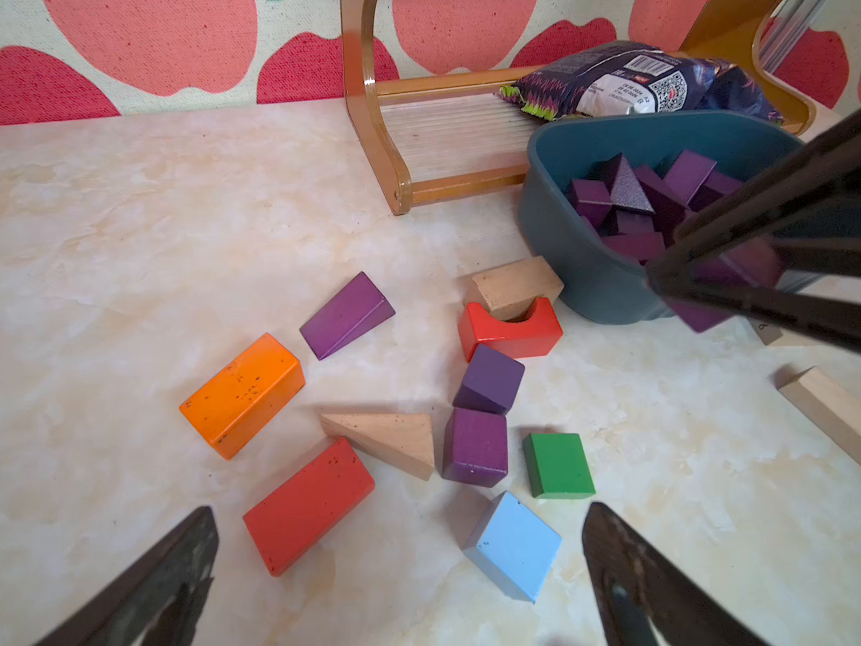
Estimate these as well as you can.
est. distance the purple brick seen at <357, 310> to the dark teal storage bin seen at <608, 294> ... 162 mm
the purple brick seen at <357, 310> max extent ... 59 mm
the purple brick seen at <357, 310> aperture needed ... 32 mm
